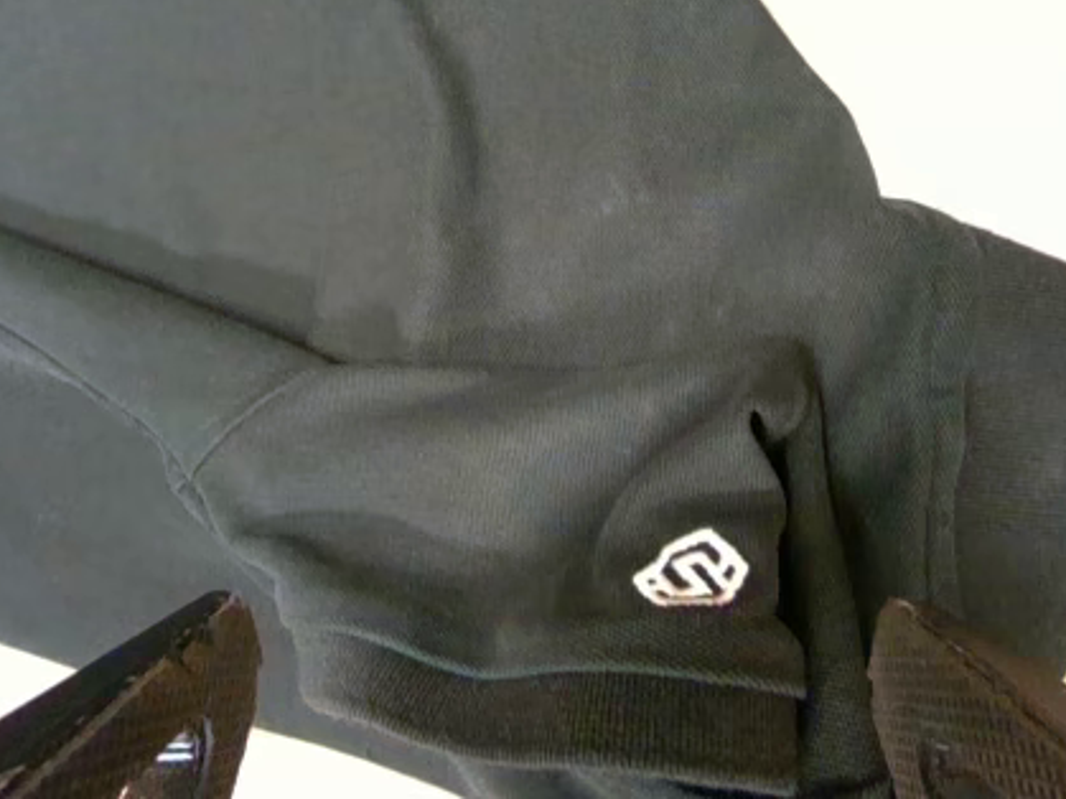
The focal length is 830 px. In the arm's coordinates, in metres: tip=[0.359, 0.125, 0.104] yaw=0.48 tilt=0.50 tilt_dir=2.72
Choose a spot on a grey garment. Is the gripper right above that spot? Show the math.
Grey garment: pixel (426, 120)
Spot straight below the gripper: (693, 486)
Gap right in the picture ≈ -0.080 m
Gap up in the picture ≈ 0.088 m
Picture right, in the arm's axes = (cos(yaw), sin(yaw)) = (cos(0.48), sin(0.48)) = (0.887, 0.462)
Picture up, in the arm's axes = (-sin(yaw), cos(yaw)) = (-0.462, 0.887)
Move = gap right × picture right + gap up × picture up = -0.080 × (0.887, 0.462) + 0.088 × (-0.462, 0.887) = (-0.112, 0.041) m
New position = tip + move = (0.359, 0.125) + (-0.112, 0.041) = (0.247, 0.166) m
Distance to move = √((-0.112)² + 0.041²) = 0.119 m
Lined up (within 0.02 m)? 0.119 ≥ 0.02, so no
